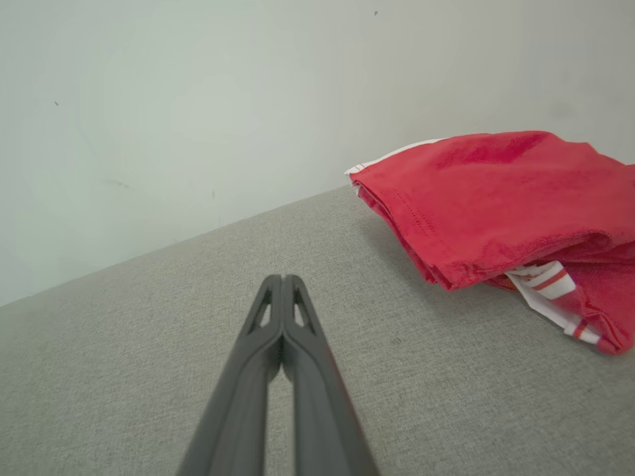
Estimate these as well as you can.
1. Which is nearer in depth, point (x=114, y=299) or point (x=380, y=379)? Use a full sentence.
In the depth comparison of point (x=114, y=299) and point (x=380, y=379), the closer one is point (x=380, y=379).
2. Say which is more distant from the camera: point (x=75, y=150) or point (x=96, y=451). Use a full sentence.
Of point (x=75, y=150) and point (x=96, y=451), the more distant from the viewpoint is point (x=75, y=150).
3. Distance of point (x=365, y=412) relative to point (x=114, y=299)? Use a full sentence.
The segment joining point (x=114, y=299) and point (x=365, y=412) has a length of 306 mm.
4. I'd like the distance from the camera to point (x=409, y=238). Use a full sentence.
From where the picture was taken, point (x=409, y=238) is about 214 mm away.
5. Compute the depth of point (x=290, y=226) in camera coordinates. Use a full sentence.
Seen from the camera, point (x=290, y=226) lies at a depth of 371 mm.
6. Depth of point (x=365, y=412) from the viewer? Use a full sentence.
Point (x=365, y=412) sits 182 mm from the camera.
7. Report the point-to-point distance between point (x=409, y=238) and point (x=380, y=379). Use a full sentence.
Measured point to point, point (x=409, y=238) and point (x=380, y=379) are 87 mm apart.
